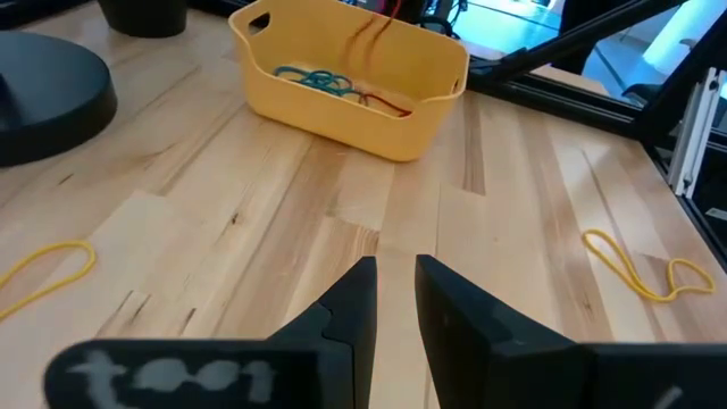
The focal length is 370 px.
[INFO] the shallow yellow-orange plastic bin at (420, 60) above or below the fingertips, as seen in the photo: above
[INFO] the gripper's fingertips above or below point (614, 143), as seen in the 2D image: below
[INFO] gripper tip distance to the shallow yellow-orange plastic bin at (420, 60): 33.5 cm
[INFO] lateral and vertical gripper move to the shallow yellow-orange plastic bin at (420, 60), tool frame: 4.7 cm right and 7.0 cm up
